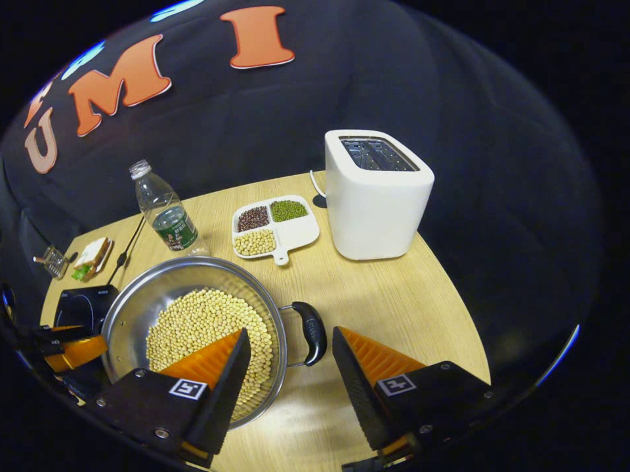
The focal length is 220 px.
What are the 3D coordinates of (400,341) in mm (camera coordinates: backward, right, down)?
(-213, 111, 145)

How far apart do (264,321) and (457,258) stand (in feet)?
2.353

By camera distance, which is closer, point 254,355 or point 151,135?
point 254,355

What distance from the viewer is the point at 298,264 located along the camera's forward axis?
317 millimetres

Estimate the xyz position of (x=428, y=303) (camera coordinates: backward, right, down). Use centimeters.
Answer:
(-25.0, 16.2, 10.4)

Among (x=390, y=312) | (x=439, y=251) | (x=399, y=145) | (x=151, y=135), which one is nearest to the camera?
(x=390, y=312)

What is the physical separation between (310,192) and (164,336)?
1.421ft

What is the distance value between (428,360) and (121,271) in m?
0.590

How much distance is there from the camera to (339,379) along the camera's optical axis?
0.599 feet

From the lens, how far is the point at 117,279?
292 mm

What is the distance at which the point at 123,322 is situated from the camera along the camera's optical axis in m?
0.176

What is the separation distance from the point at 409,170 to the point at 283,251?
0.224 m

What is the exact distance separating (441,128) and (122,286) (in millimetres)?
936

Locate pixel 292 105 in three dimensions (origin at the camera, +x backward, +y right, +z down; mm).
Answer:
(-444, -45, -382)

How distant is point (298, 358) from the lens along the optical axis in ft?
0.676

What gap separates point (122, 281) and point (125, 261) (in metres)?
0.069

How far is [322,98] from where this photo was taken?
1.447 ft

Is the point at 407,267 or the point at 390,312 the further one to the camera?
the point at 407,267

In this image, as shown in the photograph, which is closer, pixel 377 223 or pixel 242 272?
pixel 242 272

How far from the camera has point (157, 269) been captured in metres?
0.230

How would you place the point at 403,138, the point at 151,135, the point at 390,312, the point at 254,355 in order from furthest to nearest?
the point at 403,138 > the point at 151,135 > the point at 390,312 > the point at 254,355

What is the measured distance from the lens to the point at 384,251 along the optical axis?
291 mm

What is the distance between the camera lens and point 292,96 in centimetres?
42.1
